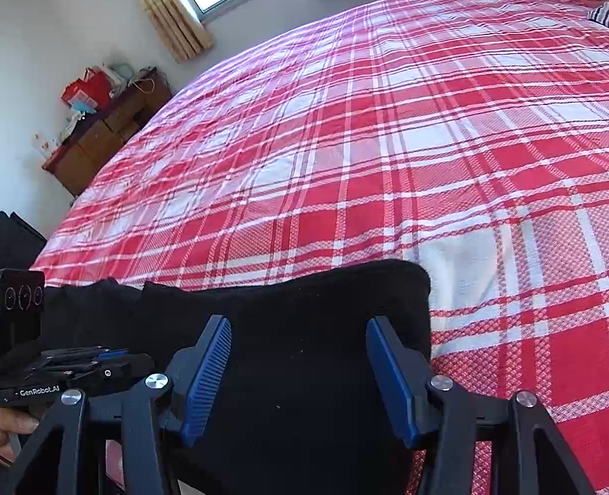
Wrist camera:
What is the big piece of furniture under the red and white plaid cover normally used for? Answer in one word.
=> Sleeping
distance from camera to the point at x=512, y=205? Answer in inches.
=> 5.8
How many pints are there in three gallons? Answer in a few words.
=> 24 pints
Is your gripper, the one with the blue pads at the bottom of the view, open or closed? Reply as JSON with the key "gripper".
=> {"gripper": "open"}
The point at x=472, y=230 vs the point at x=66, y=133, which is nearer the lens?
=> point at x=472, y=230
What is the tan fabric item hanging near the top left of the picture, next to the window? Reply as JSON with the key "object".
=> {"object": "curtain"}
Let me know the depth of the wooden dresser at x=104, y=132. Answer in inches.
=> 65.5
